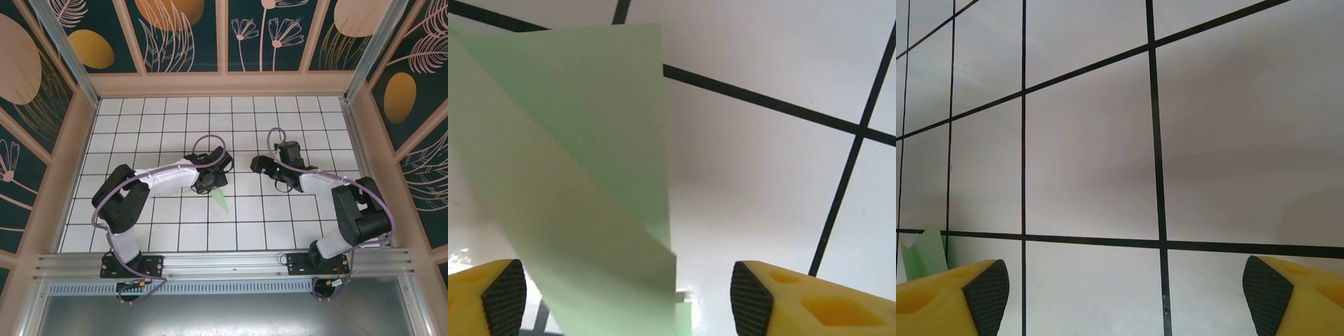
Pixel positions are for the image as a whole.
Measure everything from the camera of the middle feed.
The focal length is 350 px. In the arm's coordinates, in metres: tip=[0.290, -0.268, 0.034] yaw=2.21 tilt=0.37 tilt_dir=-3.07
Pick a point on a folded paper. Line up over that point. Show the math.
Folded paper: pixel (573, 166)
Where the gripper would land: (619, 254)
Offset right in the picture ≈ -0.012 m
Offset up in the picture ≈ 0.026 m
Picture right, in the arm's axes = (cos(yaw), sin(yaw)) = (cos(2.21), sin(2.21)) = (-0.597, 0.803)
Picture up, in the arm's axes = (-sin(yaw), cos(yaw)) = (-0.803, -0.597)
Move = offset right × picture right + offset up × picture up = -0.012 × (-0.597, 0.803) + 0.026 × (-0.803, -0.597) = (-0.014, -0.025) m
Target = tip + move = (0.290, -0.268) + (-0.014, -0.025) = (0.276, -0.293) m
Length of the move = √((-0.014)² + (-0.025)²) = 0.029 m
Lined up already (within 0.02 m)? 0.029 ≥ 0.02, so no
